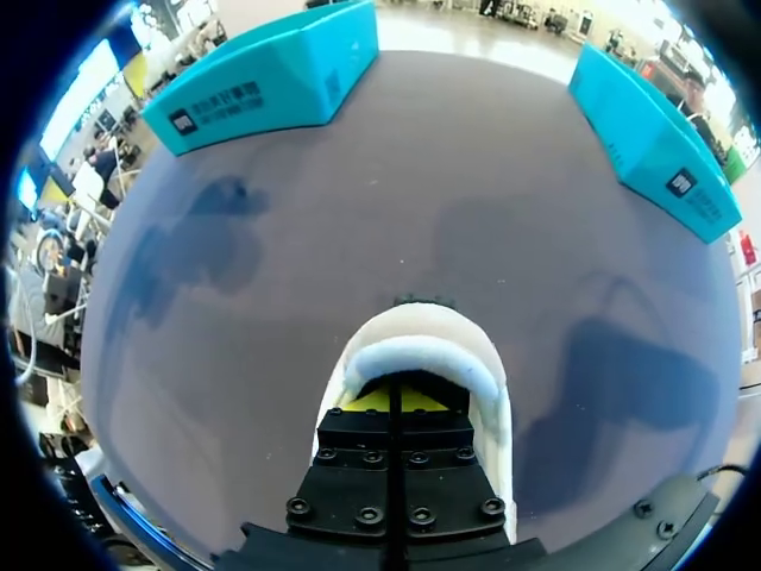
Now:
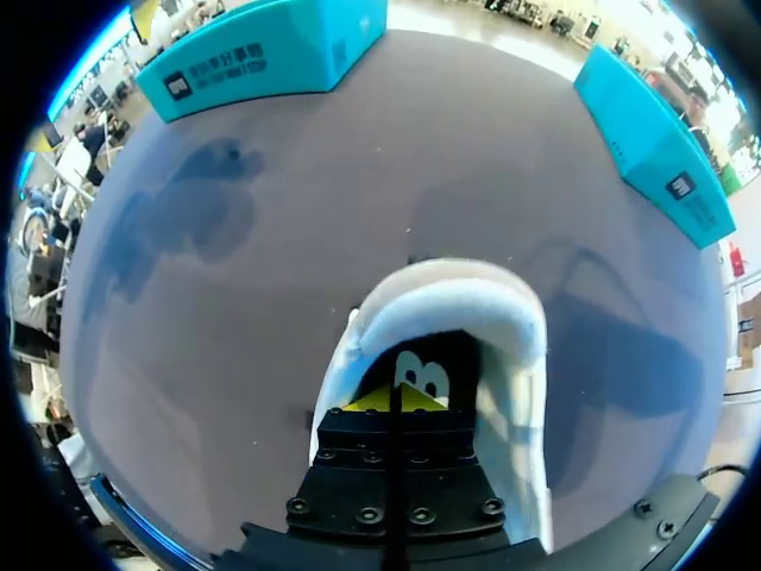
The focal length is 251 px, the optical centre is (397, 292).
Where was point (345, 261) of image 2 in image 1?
[346, 293]
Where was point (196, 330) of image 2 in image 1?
[213, 357]
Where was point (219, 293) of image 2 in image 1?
[233, 324]
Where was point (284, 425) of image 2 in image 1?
[294, 444]
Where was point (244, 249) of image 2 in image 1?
[254, 283]
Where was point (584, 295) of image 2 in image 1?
[587, 310]
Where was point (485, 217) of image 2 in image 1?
[481, 240]
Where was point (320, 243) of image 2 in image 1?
[323, 277]
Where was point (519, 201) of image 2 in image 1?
[515, 220]
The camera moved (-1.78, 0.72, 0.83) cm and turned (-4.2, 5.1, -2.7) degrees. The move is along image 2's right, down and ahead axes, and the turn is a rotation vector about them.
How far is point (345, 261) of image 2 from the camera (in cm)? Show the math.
Match in image 1: (346, 293)
Lens distortion: small
With the camera's turn undone = (346, 293) rotated by (4.2, -5.1, 2.7) degrees = (323, 271)
Parallax in x = 323 - 345 = -22 px
Pixels from centre = 323 - 397 = -74 px
Depth = (focal length * move right - pixels from centre * move ahead) / parallax = (251 * (-1.78) - (-74) * 0.83) / (-22) = (-446.78 - (-61.42)) / (-22) = -385.36 / (-22) = 17.5 cm
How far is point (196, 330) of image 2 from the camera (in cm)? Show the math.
Match in image 1: (213, 357)
Lens distortion: too large to triangulate
Estimated depth ≈ 15.6 cm
